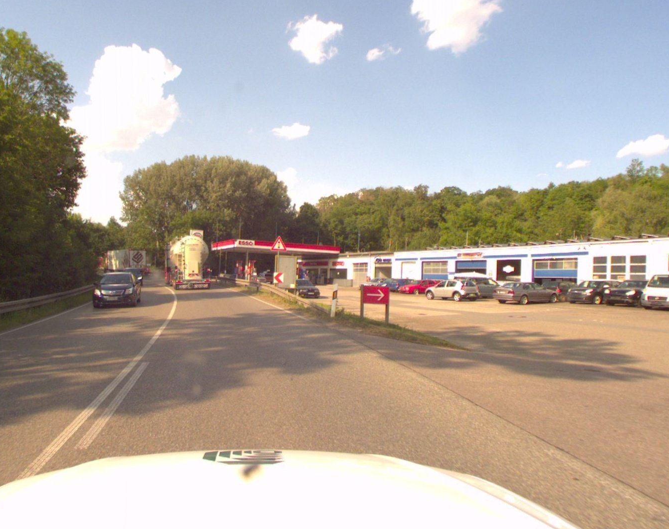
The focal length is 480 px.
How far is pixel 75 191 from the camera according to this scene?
50541 millimetres

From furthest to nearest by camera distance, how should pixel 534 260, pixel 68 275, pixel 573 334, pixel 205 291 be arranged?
pixel 534 260 → pixel 205 291 → pixel 68 275 → pixel 573 334

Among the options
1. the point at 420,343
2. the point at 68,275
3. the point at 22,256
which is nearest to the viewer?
the point at 420,343

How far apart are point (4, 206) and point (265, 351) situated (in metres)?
16.2

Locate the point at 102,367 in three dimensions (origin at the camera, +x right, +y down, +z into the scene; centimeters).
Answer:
(-372, 163, 712)

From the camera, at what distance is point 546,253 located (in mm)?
43152

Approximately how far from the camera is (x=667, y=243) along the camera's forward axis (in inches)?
1429

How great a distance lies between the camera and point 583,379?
8.81 meters

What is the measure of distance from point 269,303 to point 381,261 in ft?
136

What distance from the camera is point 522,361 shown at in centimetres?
1060

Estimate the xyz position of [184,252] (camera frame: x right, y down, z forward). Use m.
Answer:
(-10.49, -0.82, 31.88)

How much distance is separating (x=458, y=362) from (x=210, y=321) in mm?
7499

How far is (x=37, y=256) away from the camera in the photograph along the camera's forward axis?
20.5 meters

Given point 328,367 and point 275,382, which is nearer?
point 275,382

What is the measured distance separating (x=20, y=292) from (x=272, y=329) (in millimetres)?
14236

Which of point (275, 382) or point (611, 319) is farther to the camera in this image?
point (611, 319)

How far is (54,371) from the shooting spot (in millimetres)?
6736

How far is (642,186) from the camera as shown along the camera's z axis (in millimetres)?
85289

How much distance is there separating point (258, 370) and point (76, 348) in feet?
14.1

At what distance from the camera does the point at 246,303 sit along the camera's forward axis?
20722 mm

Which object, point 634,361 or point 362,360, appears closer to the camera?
point 362,360

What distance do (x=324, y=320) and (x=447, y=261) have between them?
39753 millimetres

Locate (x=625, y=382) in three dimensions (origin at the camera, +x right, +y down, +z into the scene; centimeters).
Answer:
(460, 192, 912)
